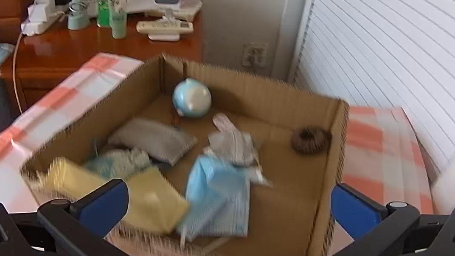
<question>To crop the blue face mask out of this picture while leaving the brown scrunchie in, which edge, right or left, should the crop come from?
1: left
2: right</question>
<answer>1</answer>
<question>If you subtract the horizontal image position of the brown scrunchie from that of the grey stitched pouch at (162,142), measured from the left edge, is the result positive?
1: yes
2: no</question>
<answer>2</answer>
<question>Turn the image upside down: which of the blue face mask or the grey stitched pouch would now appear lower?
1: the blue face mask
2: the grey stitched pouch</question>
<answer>2</answer>
